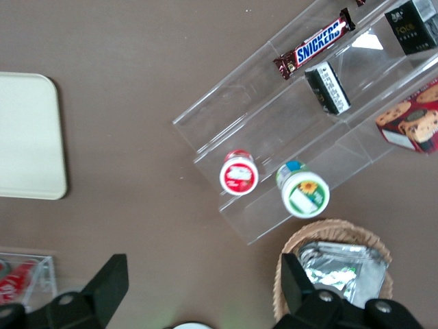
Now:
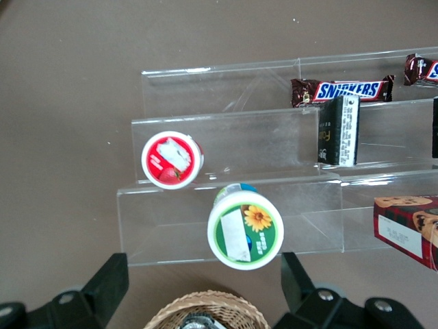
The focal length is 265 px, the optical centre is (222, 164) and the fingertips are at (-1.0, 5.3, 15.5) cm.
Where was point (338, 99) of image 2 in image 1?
[314, 72]
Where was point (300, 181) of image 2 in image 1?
[321, 138]
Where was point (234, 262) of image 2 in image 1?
[309, 214]
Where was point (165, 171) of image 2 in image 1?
[240, 184]
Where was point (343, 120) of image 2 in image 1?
[326, 83]
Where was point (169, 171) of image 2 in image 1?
[242, 184]
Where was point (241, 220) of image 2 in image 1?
[301, 193]
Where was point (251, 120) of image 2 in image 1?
[266, 114]
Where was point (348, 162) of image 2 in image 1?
[344, 107]
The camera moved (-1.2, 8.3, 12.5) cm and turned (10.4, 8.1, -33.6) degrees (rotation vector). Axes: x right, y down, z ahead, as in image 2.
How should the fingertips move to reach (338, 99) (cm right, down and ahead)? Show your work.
Match in image 1: (314, 72)
Lens distortion: small
With the camera's turn undone = (314, 72) rotated by (-10.4, -8.1, 33.6) degrees = (293, 174)
Disparity in y = 174 - 99 = 75 px
Pixels from centre = 174 - 164 = 10 px
Depth = (focal length · move down - pixels from centre · move ahead) / disparity = (265 · 8.3 - 10 · 12.5) / 75 = (2199.5 - 125) / 75 = 2074.5 / 75 = 27.7 cm
Right of the camera ≈ 12.3 cm
Down from the camera ≈ -6.9 cm
Offset = (right, down, depth) - fingertips = (12.3, -6.9, 27.7) - (-1.0, 5.3, 15.5) = (13.3, -12.2, 12.2) cm
Is that point where the fingertips would close? no
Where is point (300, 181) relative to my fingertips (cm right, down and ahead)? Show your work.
Match in image 1: (321, 138)
Lens distortion: small
With the camera's turn undone = (321, 138) rotated by (-10.4, -8.1, 33.6) degrees = (268, 231)
Disparity in y = 231 - 181 = 50 px
Pixels from centre = 231 - 164 = 67 px
Depth = (focal length · move down - pixels from centre · move ahead) / disparity = (265 · 8.3 - 67 · 12.5) / 50 = (2199.5 - 837.5) / 50 = 1362 / 50 = 27.2 cm
Right of the camera = (x - centre x) · depth / focal length = (300 - 222) · 27.2 / 265 = 8.0 cm
Down from the camera = (y - centre y) · depth / focal length = (181 - 164) · 27.2 / 265 = 1.7 cm
Offset = (right, down, depth) - fingertips = (8.0, 1.7, 27.2) - (-1.0, 5.3, 15.5) = (9.0, -3.6, 11.7) cm
Is that point where the fingertips would close? no
